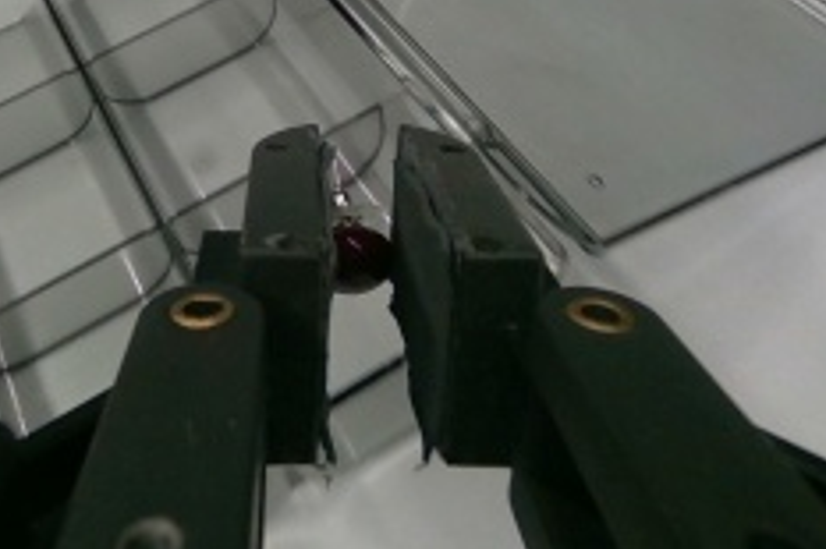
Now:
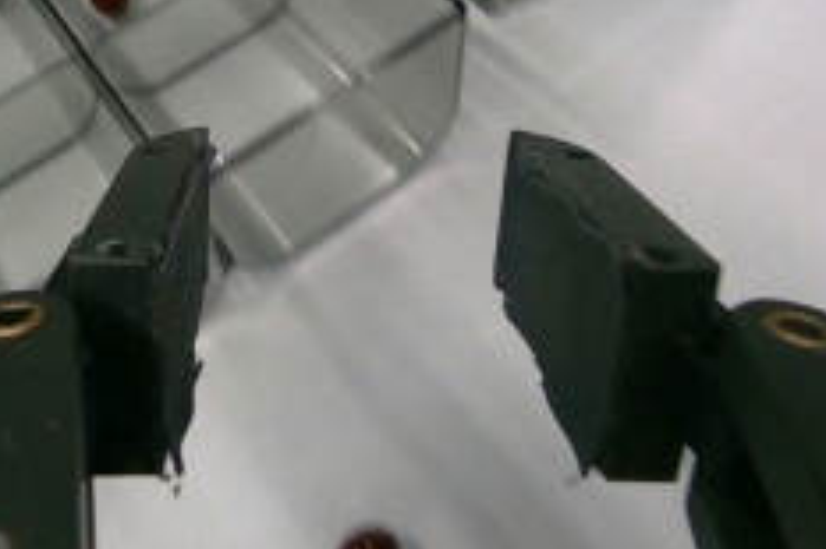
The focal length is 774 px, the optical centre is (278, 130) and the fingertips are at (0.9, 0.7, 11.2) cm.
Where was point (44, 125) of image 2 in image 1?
[118, 285]
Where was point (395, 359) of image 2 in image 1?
out of view
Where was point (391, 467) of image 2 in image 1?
out of view
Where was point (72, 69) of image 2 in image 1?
[152, 236]
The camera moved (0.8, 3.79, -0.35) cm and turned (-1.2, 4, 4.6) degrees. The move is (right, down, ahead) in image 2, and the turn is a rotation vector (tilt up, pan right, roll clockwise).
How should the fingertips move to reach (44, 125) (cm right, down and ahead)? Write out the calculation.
In image 1: (118, 285)
Lens distortion: small
Without the rotation = (118, 285) rotated by (1.2, -4, -4.6) degrees = (74, 285)
Disparity in y = 285 - 125 = 160 px
Pixels from centre = 285 - 130 = 155 px
Depth = (focal length * move down - pixels from centre * move ahead) / disparity = (774 * 3.79 - 155 * (-0.35)) / 160 = (2933.46 - (-54.25)) / 160 = 2987.71 / 160 = 18.7 cm
Right of the camera = (x - centre x) * depth / focal length = (44 - 278) * 18.7 / 774 = -5.7 cm
Down from the camera = (y - centre y) * depth / focal length = (125 - 130) * 18.7 / 774 = -0.1 cm
Offset = (right, down, depth) - fingertips = (-5.7, -0.1, 18.7) - (0.9, 0.7, 11.2) = (-6.6, -0.8, 7.5) cm
Is that point where the fingertips would close? no
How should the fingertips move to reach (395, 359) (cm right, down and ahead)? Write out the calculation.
In image 1: out of view, so can't triangulate
Depth by eye: about 15.2 cm
Right of the camera = (x - centre x) * depth / focal length = (395 - 278) * 15.2 / 774 = 2.3 cm
Down from the camera = (y - centre y) * depth / focal length = (359 - 130) * 15.2 / 774 = 4.5 cm
Offset = (right, down, depth) - fingertips = (2.3, 4.5, 15.2) - (0.9, 0.7, 11.2) = (1.4, 3.8, 4.0) cm
Is that point where the fingertips would close? no
